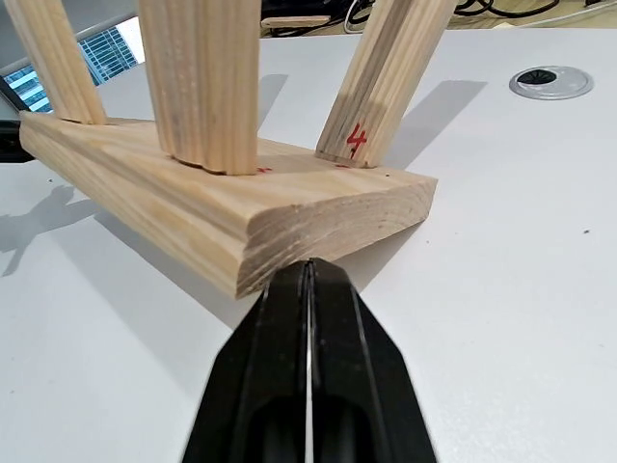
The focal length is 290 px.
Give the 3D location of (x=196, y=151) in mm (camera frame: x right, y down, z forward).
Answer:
(-41, -35, 107)

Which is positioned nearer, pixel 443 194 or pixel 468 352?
pixel 468 352

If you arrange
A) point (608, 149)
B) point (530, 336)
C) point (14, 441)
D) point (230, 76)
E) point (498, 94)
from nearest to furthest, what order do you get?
point (230, 76), point (530, 336), point (14, 441), point (608, 149), point (498, 94)

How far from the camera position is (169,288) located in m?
0.187

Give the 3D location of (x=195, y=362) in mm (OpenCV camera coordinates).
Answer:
(-58, 58, 150)

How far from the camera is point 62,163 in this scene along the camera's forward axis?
0.159m

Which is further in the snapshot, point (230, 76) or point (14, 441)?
point (14, 441)

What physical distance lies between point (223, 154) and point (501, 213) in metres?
0.152

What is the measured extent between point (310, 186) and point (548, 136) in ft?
0.620

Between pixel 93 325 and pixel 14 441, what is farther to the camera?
pixel 93 325

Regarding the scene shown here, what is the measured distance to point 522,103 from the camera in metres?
0.226

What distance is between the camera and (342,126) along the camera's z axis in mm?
178

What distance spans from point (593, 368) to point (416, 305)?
0.067 meters

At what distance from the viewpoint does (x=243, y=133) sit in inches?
4.17

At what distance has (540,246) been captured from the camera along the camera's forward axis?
0.147 m

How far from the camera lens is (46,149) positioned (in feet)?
0.560

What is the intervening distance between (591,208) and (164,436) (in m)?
0.239

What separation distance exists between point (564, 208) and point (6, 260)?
0.417m

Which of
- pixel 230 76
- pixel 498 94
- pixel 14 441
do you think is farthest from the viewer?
pixel 498 94

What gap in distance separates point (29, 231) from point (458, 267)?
36.7cm

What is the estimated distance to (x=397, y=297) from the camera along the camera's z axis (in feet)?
0.483

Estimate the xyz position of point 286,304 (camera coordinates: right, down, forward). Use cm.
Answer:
(-0.6, 1.4, 7.5)

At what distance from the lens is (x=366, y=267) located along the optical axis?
0.163m
